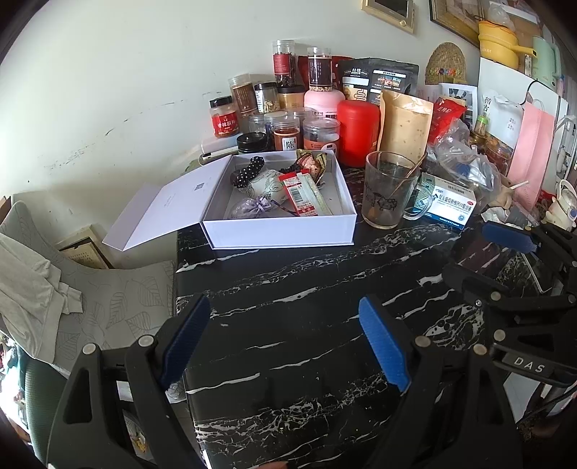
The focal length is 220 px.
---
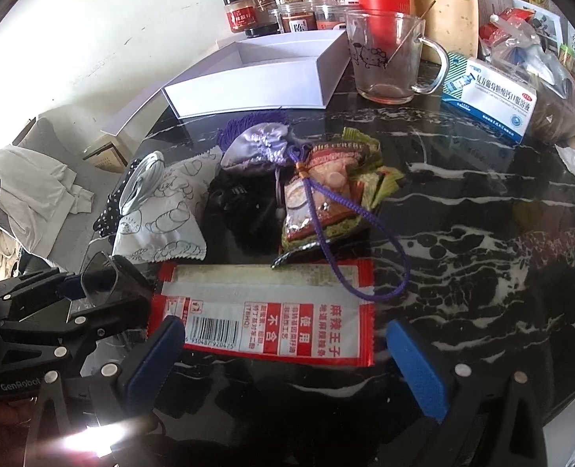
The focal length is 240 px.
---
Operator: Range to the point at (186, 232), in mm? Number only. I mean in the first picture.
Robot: 383
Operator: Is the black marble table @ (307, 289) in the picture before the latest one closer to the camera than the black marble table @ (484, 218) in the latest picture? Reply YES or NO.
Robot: NO
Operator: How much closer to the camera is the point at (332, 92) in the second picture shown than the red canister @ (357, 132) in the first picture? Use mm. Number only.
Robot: 185
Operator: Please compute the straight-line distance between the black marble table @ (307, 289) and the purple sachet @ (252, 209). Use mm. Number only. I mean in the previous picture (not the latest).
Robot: 154
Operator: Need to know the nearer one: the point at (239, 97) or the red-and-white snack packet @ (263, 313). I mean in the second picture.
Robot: red-and-white snack packet @ (263, 313)
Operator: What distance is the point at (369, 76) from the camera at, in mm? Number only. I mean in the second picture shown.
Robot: 213
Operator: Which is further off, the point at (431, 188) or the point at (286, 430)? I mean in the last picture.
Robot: point at (431, 188)
